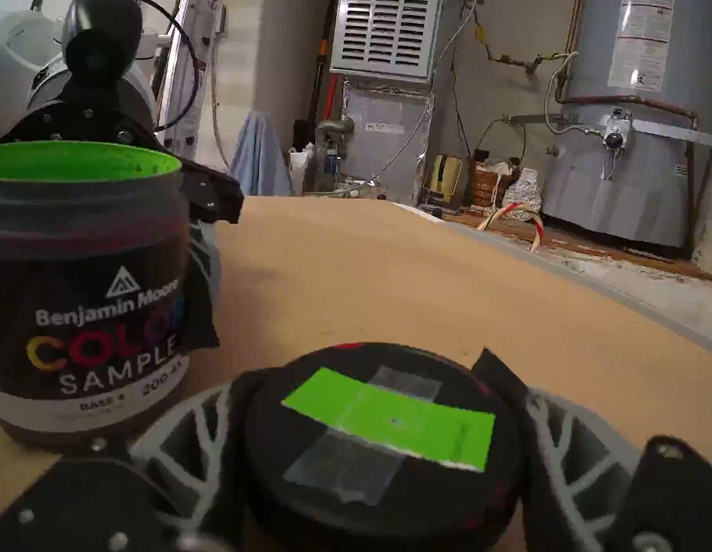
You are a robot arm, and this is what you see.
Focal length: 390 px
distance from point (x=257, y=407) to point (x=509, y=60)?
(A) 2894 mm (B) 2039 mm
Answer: B
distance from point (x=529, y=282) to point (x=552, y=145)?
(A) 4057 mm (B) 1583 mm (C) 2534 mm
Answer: B
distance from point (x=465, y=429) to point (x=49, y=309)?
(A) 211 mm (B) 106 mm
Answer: B
